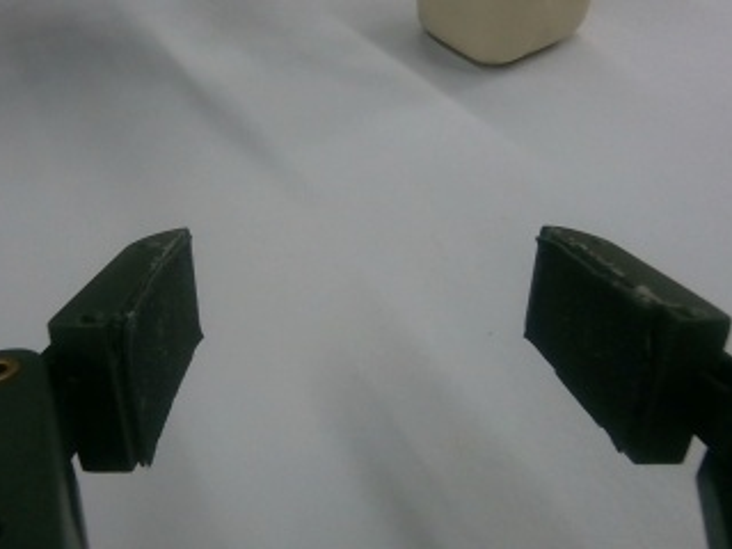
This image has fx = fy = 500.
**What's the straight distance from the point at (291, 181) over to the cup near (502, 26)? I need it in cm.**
Around 14cm.

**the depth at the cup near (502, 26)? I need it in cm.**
Around 27cm.

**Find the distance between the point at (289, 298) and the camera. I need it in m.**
Around 0.20m.

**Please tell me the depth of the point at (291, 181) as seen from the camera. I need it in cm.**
Around 25cm.

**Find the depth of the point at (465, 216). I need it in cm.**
Around 23cm.

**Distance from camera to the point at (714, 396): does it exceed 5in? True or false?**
False.

